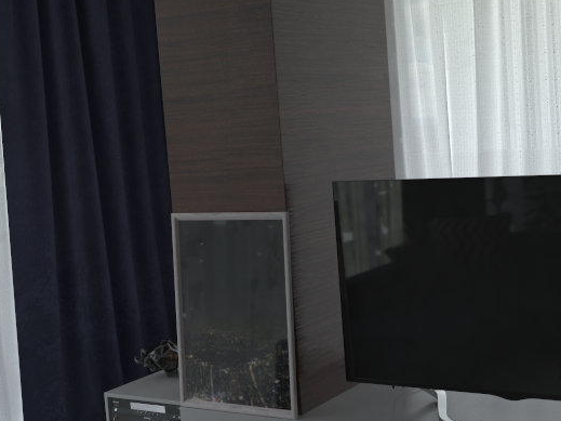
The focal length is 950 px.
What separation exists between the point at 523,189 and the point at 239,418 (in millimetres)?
1280

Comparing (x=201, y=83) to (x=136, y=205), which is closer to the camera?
(x=201, y=83)

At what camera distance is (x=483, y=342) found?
302 cm

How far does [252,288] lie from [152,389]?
2.49 feet

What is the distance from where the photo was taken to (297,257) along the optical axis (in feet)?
10.7

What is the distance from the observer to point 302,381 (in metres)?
3.28

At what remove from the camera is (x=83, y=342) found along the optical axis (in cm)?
472

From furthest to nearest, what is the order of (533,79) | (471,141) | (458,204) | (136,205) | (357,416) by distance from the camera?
(136,205), (471,141), (533,79), (357,416), (458,204)

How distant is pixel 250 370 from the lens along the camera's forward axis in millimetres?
3340

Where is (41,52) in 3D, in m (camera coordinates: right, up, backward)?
(-1.11, 0.74, -4.58)

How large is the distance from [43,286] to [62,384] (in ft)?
1.57

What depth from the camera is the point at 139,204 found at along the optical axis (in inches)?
198

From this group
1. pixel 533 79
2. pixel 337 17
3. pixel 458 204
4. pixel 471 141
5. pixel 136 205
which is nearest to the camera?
pixel 458 204

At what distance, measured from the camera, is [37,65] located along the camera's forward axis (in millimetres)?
4465

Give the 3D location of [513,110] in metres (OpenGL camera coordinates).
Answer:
(1.07, 0.46, -4.30)

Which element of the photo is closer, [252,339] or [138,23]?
[252,339]

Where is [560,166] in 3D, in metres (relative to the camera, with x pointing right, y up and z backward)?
(1.25, 0.20, -4.17)

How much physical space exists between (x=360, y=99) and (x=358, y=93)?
25 millimetres

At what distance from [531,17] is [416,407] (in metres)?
1.89

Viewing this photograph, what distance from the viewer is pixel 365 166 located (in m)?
3.66

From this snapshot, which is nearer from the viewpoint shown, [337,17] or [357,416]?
[357,416]

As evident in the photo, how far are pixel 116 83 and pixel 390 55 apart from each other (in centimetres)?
143

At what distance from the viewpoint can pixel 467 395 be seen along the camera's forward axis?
10.9ft
